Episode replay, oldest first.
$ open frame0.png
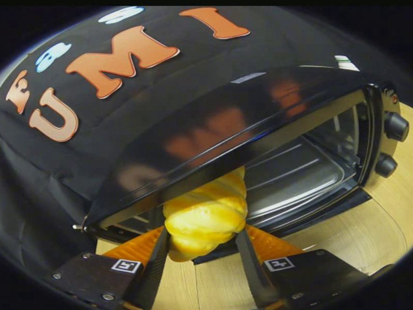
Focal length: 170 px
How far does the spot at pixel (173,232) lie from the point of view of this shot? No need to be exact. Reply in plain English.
From the viewpoint of this photo, the spot at pixel (173,232) is 5 inches away.

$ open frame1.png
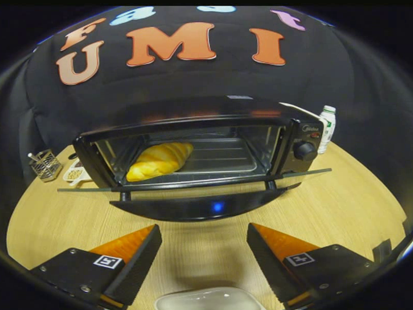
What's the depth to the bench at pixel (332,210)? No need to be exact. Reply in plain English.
The depth of the bench at pixel (332,210) is 11 inches.

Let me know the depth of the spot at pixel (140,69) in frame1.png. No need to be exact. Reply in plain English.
The range from the camera to the spot at pixel (140,69) in frame1.png is 24 inches.

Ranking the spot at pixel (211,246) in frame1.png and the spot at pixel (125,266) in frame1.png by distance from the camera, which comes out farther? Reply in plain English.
In terms of distance to the camera, between the spot at pixel (211,246) in frame1.png and the spot at pixel (125,266) in frame1.png the larger belongs to the spot at pixel (211,246) in frame1.png.

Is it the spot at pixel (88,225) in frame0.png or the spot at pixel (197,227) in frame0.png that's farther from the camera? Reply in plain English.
Between the spot at pixel (197,227) in frame0.png and the spot at pixel (88,225) in frame0.png, the one that lies farther from the camera is the spot at pixel (88,225) in frame0.png.

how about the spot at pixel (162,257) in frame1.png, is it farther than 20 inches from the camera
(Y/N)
N

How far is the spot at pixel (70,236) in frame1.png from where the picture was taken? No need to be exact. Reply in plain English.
The depth of the spot at pixel (70,236) in frame1.png is 8 inches.

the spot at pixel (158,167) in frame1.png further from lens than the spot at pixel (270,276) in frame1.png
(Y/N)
Y

